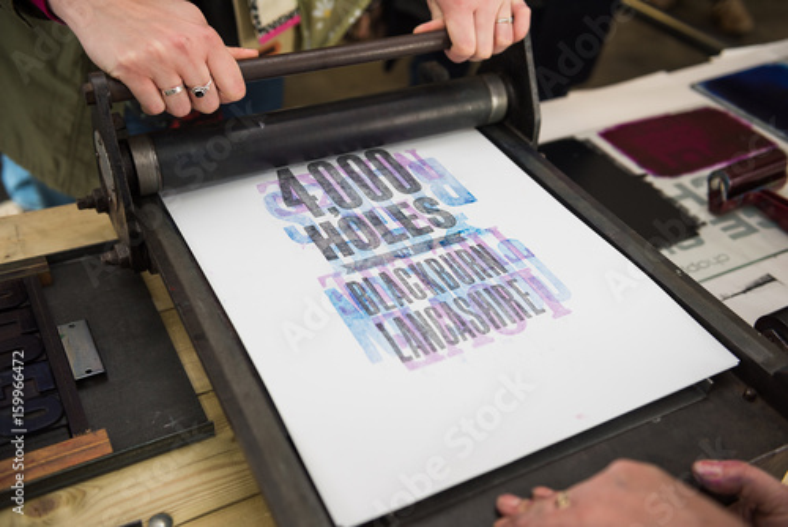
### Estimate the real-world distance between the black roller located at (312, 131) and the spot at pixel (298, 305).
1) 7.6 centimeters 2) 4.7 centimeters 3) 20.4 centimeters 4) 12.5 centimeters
3)

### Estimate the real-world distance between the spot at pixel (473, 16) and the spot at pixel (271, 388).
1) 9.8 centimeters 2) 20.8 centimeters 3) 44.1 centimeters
3)

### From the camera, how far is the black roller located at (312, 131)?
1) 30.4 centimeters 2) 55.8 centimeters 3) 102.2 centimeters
3)

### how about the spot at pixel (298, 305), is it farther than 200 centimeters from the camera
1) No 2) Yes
1)

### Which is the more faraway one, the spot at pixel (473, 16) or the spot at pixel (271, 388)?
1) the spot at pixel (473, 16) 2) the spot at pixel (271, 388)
1)

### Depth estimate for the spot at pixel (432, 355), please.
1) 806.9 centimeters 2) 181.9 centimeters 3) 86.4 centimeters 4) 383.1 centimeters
3)

